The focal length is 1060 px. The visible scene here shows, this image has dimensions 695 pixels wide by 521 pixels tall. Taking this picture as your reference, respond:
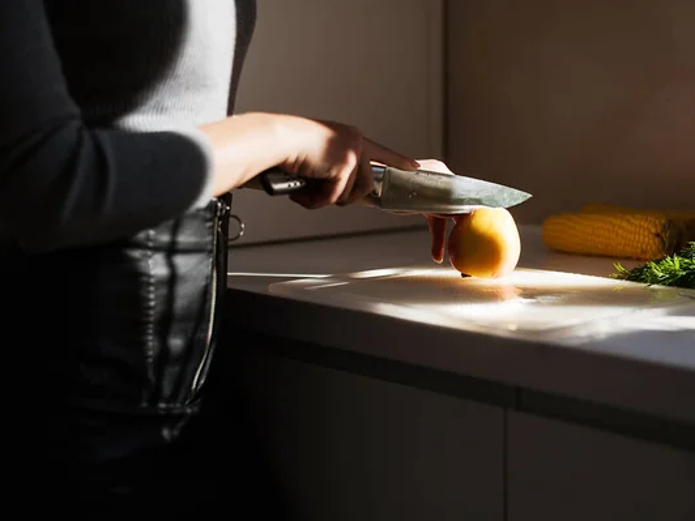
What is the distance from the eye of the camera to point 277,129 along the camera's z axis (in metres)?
0.87

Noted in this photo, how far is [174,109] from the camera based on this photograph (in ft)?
2.76

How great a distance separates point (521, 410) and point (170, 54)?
39 centimetres

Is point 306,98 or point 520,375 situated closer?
point 520,375

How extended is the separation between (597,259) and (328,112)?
0.51m

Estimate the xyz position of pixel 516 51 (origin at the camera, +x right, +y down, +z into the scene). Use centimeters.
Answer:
(27, -34, 171)

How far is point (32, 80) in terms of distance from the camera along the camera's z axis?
712 mm

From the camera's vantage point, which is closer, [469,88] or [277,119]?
[277,119]

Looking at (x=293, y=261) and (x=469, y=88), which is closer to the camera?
(x=293, y=261)

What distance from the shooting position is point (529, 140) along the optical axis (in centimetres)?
171

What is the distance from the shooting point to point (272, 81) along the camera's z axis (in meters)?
1.56

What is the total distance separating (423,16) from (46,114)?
1.15 metres

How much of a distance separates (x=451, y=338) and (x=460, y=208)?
221 millimetres

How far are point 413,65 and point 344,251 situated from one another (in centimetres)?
44

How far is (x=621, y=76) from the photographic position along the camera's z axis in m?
1.57

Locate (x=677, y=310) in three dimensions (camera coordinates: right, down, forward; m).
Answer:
(0.29, 0.04, 0.93)

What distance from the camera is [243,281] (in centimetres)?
115

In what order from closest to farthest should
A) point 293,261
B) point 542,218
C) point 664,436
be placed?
point 664,436
point 293,261
point 542,218

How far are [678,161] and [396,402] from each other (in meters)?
0.76

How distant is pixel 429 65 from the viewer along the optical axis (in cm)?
181

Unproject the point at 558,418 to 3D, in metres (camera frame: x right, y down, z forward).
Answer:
(0.16, 0.12, 0.82)

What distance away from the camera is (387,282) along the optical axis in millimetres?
1098

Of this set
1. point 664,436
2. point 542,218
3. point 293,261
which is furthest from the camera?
point 542,218
